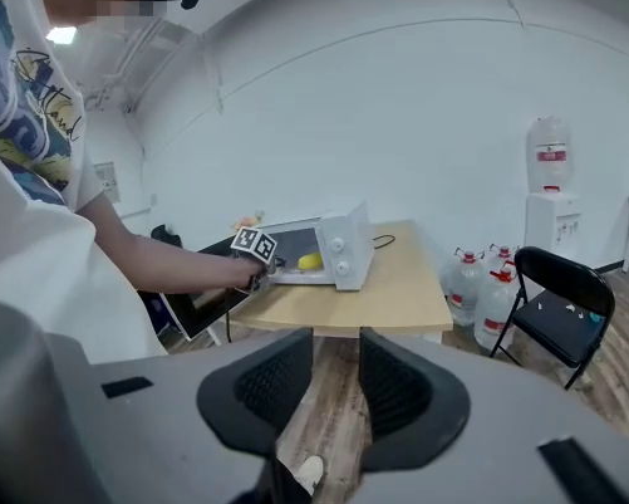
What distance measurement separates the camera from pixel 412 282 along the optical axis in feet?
1.818

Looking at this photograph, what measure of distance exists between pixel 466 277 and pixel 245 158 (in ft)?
6.157

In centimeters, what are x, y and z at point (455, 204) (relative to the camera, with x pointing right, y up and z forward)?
(90.2, 29.8, 101.1)

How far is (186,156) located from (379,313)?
2273 millimetres

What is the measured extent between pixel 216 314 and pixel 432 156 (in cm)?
138.3

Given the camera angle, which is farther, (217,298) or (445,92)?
(445,92)

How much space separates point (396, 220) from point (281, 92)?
1.276 metres

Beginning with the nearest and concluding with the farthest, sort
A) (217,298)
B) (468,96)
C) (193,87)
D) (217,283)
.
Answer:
(217,283), (217,298), (468,96), (193,87)

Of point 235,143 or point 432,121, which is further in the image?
point 235,143

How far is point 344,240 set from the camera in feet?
1.758

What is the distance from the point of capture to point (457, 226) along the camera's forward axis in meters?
1.051

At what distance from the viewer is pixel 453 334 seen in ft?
3.400

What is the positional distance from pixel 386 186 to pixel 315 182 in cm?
49.7

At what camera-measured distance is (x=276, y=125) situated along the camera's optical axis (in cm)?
126.1

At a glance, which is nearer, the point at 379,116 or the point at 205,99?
the point at 379,116

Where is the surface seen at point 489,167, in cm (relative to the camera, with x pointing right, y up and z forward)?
(109.4, 51.8, 84.4)

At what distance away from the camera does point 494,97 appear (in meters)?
0.658

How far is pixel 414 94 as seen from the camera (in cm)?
86.2

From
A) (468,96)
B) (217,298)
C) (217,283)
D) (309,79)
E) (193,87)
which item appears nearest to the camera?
(217,283)

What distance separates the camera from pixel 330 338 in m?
1.404

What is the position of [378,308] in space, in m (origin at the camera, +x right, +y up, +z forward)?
(0.171, -0.156, 0.494)

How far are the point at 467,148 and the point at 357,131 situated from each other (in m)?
0.728

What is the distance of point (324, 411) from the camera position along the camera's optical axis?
35.32 inches
